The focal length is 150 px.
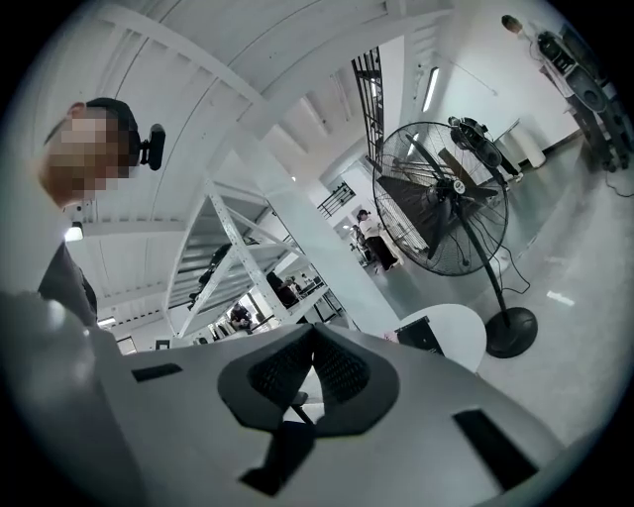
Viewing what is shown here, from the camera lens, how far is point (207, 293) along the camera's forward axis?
2.591 feet

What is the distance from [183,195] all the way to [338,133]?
651.7 centimetres

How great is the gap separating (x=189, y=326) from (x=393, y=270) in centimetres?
362.2

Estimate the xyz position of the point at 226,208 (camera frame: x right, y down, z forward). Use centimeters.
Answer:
(-47.0, -21.9, 68.5)

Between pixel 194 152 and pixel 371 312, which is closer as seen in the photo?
pixel 371 312

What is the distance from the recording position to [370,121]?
339.5 centimetres

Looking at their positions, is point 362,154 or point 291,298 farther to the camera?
point 362,154

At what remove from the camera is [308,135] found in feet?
17.532

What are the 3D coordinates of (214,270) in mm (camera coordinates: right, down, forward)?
(-644, 125, 822)

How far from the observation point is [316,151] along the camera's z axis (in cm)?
601.6

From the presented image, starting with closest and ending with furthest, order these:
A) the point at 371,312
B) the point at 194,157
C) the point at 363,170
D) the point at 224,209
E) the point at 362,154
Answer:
the point at 224,209
the point at 371,312
the point at 194,157
the point at 363,170
the point at 362,154

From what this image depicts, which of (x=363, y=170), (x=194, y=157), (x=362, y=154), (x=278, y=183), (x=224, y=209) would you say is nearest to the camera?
(x=224, y=209)

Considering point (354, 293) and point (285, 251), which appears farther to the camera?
point (285, 251)

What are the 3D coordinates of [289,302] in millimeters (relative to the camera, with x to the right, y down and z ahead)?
(-513, 956, 2650)

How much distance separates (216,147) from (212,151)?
0.064 meters

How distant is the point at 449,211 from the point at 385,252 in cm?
286.8

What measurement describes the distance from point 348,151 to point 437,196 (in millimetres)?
6744

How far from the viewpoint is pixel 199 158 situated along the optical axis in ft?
4.119

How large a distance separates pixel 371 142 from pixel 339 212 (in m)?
3.055

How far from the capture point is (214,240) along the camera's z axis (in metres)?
1.129

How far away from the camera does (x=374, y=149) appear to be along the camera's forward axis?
4.641 meters

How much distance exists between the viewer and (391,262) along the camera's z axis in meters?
3.199

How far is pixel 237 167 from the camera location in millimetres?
1327
